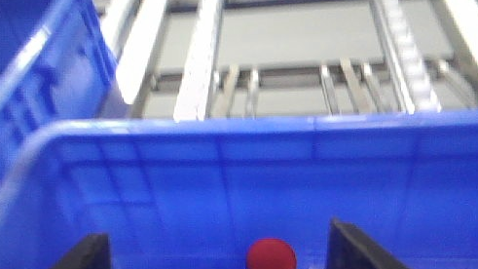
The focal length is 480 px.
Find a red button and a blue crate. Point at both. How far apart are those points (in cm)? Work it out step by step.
Red button: pixel (271, 259), depth: about 36.5 cm
Blue crate: pixel (182, 194), depth: about 39.7 cm
Offset in the image plane: about 8.3 cm
Depth offset = 39.7 - 36.5 = 3.2 cm
Total distance = sqrt(offset in the image plane^2 + depth offset^2) = sqrt(8.3^2 + 3.2^2) = 8.9 cm
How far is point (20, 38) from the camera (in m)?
0.709
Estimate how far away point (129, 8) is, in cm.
91.2
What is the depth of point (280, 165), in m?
0.363
